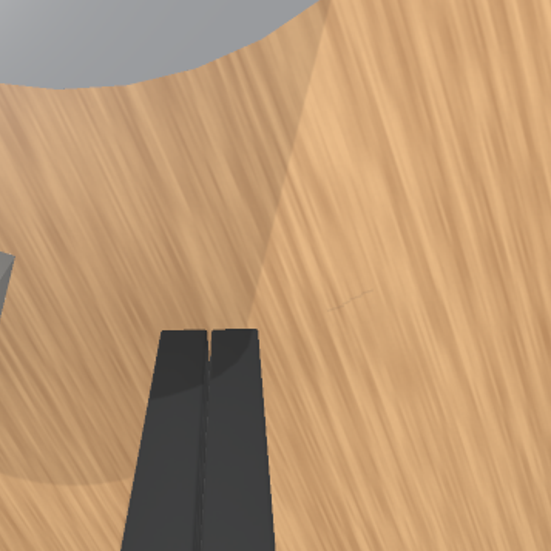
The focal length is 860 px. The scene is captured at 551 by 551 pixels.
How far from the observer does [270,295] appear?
13.8cm

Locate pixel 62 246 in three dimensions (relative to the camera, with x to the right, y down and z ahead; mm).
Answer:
(-33, -5, 134)

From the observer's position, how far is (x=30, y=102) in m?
0.12

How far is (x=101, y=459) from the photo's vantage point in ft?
0.51

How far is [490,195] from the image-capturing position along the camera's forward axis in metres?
0.13

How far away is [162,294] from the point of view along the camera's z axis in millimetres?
138

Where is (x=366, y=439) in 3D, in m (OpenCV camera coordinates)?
(0.016, 0.029, 0.151)

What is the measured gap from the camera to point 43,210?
131mm

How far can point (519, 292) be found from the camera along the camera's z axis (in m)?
0.14

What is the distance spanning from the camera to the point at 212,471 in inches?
4.19

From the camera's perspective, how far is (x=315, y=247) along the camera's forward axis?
133mm
